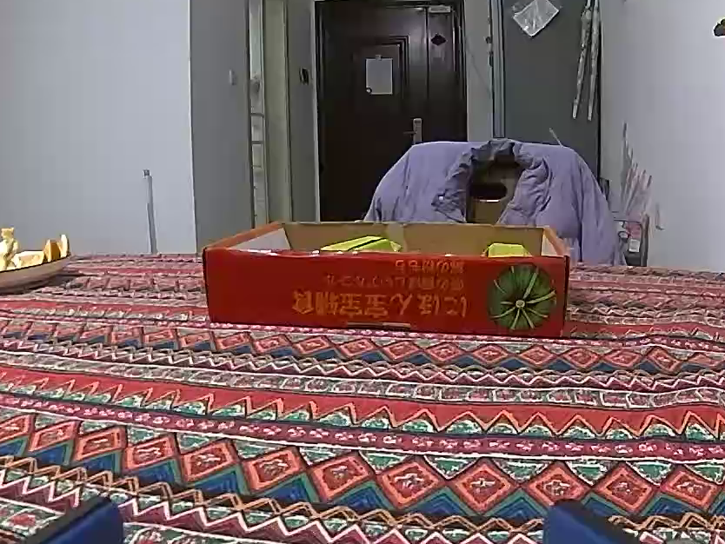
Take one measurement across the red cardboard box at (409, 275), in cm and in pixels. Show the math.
Actual size ≈ 32.2 cm
Endpoints: (204, 266), (567, 283)
Apparent size = √((567 − 204)² + (283 − 266)²) = 363 px
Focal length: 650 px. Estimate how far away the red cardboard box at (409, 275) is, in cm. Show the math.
Distance from the camera = focal length × actual size ÷ apparent size = 650 × 32.2 ÷ 363 = 57.7 cm
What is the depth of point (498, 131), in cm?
311.0
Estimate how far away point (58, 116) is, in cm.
307.8
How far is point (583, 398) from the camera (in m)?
0.405
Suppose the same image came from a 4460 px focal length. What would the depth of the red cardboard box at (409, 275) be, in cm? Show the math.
Distance from the camera = focal length × actual size ÷ apparent size = 4460 × 32.2 ÷ 363 = 395.6 cm
